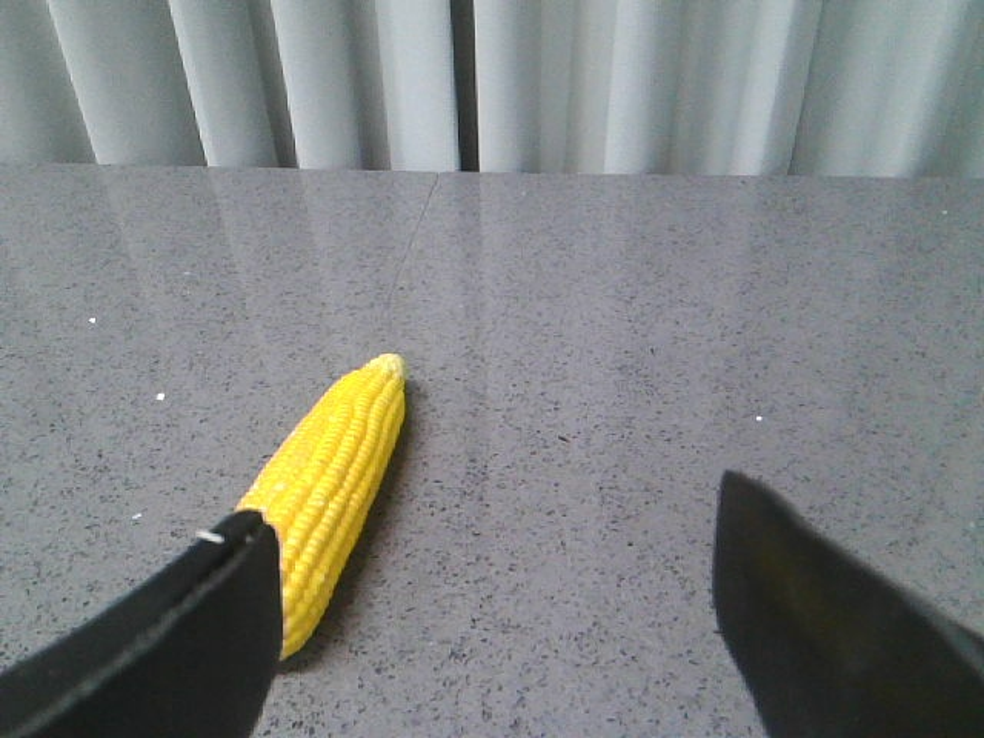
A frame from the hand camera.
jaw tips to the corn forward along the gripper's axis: 6.9 inches
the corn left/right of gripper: left
